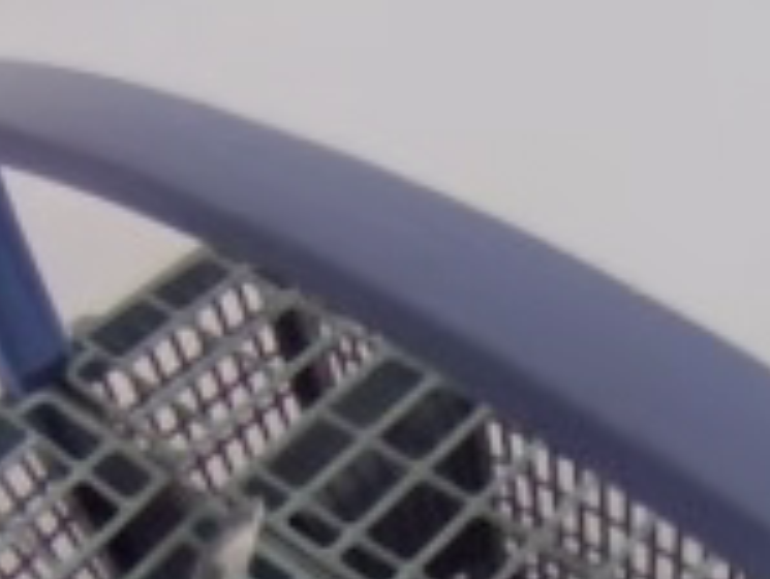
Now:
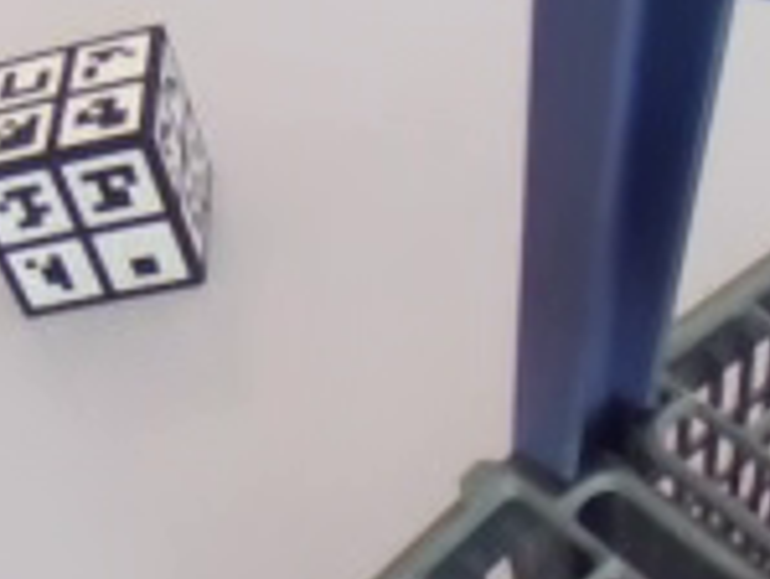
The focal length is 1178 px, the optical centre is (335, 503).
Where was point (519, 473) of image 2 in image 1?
[1, 400]
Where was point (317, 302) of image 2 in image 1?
hidden
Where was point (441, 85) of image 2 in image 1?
hidden
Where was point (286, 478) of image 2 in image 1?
hidden
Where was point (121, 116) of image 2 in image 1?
out of view
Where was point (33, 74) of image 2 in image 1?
out of view
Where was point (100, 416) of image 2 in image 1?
out of view
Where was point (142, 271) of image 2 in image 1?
out of view
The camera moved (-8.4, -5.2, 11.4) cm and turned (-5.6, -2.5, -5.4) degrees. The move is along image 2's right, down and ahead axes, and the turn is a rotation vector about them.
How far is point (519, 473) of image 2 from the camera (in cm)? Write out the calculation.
Same point in image 1: (1, 400)
Lens distortion: too large to triangulate
Depth ≈ 14.8 cm
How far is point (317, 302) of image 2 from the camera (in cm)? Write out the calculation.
Same point in image 1: hidden, so can't triangulate
Depth ≈ 34.3 cm
